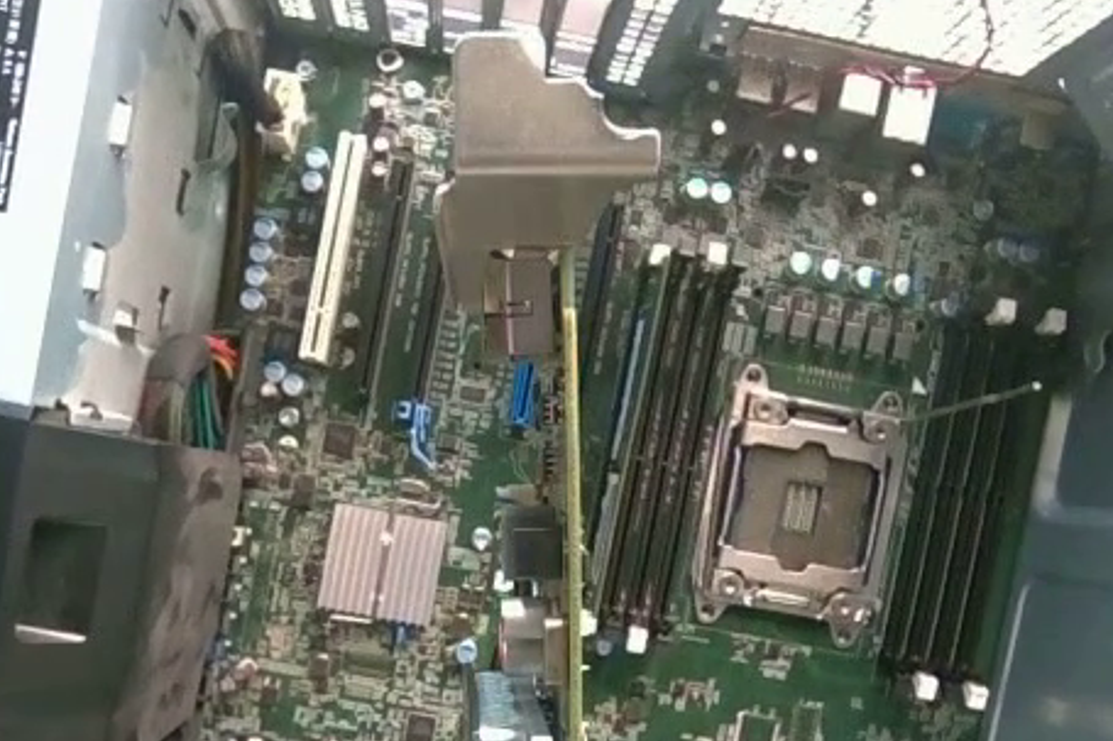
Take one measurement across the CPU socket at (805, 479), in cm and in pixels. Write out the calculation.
Actual size ~ 8.3 cm
Edge pixels: (782, 611), (820, 402)
Size in pixels = sqrt((820 - 782)**2 + (611 - 402)**2) = 212 px
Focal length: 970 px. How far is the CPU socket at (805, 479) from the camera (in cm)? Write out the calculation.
Distance from the camera = focal length * actual size / size in pixels = 970 * 8.3 / 212 = 38.0 cm
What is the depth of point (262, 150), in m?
0.36
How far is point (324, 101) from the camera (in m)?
0.37
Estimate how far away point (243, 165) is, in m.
0.36
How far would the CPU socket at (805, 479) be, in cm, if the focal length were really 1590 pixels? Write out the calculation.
Distance from the camera = focal length * actual size / size in pixels = 1590 * 8.3 / 212 = 62.3 cm
